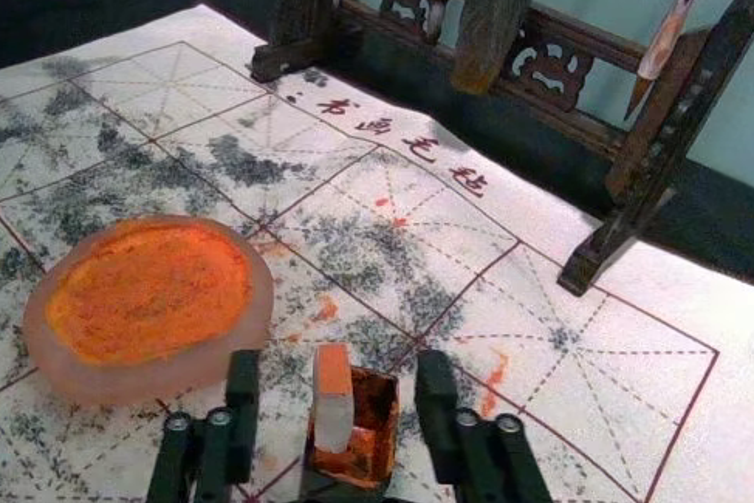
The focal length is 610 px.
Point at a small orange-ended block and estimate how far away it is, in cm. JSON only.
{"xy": [332, 400], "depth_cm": 14.7}
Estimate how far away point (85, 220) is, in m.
0.31
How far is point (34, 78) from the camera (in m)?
0.42
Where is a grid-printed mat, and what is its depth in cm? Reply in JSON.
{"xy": [649, 361], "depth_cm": 27.0}
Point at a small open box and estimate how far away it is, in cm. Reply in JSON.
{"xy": [375, 446], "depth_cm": 20.9}
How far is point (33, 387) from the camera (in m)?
0.24
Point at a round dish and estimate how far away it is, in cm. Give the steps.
Pixel: (96, 387)
Endpoints: (26, 341), (270, 276)
Span in the image = √((270 - 26)² + (341 - 276)²) = 253 px
True span ≈ 10.3 cm
Distance from the camera = focal length · true span / span in the image = 610 · 10.3 / 253 = 24.8 cm
